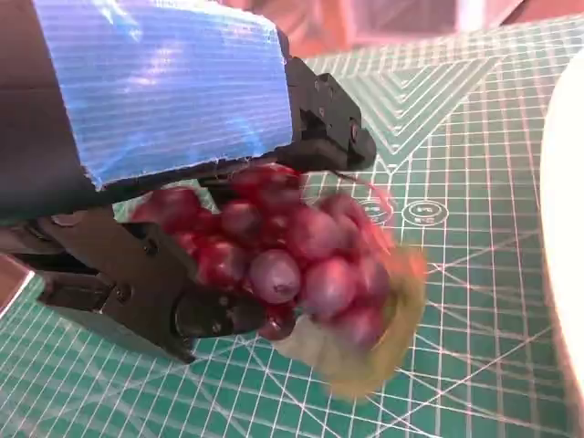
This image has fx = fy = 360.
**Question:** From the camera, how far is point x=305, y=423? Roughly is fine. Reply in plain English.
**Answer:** About 133 millimeters.

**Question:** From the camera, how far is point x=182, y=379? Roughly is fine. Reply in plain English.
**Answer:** Approximately 159 millimeters.

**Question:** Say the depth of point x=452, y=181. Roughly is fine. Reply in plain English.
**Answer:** About 184 millimeters from the camera.

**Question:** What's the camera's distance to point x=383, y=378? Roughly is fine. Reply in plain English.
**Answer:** I'd say 134 millimeters.

